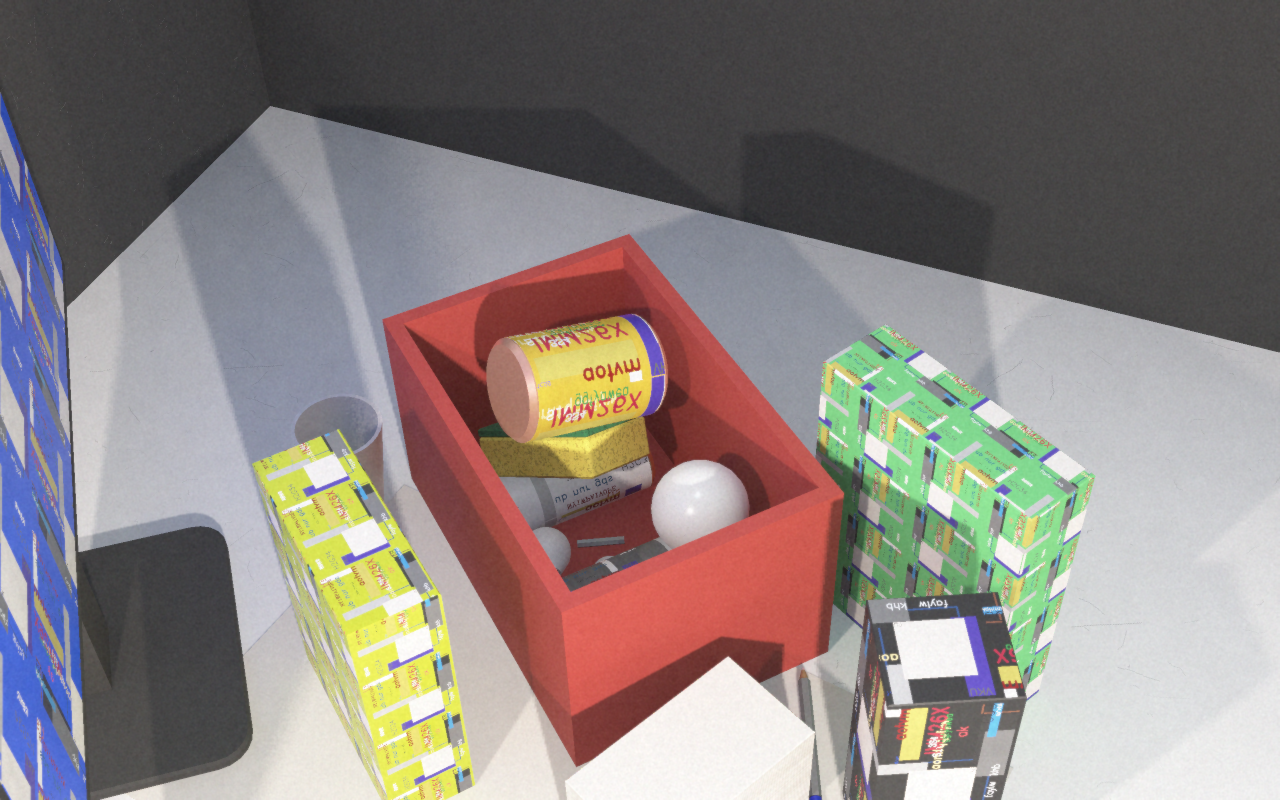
1. distance camera the can @ x=576, y=377
In centimeters, please. Return JSON.
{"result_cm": 108.4}
2. Let me know the depth of the box @ x=368, y=619. In centimeters, please. Return JSON.
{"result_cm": 91.1}
3. Find the depth of the point at x=390, y=544. In centimeters, please. Return JSON.
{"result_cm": 95.0}
4. I'd like to know which is nearer the camera: the point at x=571, y=373 or the point at x=263, y=315. Return JSON.
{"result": "point at x=571, y=373"}
5. Could you figure out which of the point at x=571, y=683 and the point at x=559, y=535 is farther away? Return JSON.
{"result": "point at x=559, y=535"}
6. camera to the point at x=563, y=520 distance pls
In centimeters, please. Return JSON.
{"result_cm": 120.7}
